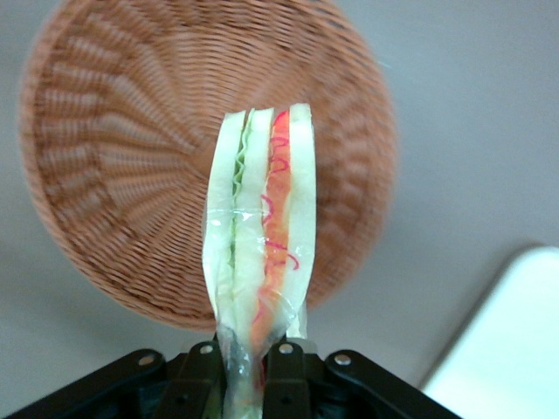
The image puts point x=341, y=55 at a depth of 23.1cm.
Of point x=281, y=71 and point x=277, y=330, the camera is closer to point x=277, y=330.
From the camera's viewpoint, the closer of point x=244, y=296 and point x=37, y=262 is point x=244, y=296.
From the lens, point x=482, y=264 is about 32.2cm away.
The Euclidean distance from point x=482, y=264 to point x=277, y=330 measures 27.2cm.
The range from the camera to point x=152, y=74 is 28.3cm.
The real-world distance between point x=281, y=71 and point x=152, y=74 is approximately 10.9cm.
